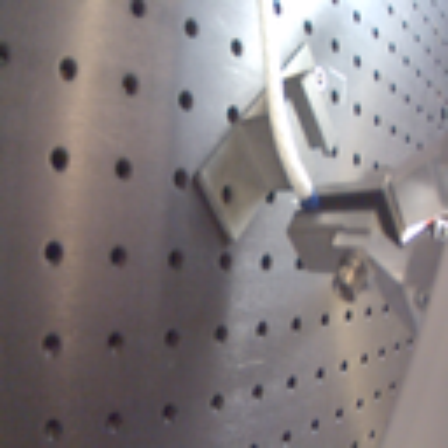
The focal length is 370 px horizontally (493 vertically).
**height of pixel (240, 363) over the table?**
0mm

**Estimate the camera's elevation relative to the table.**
144mm

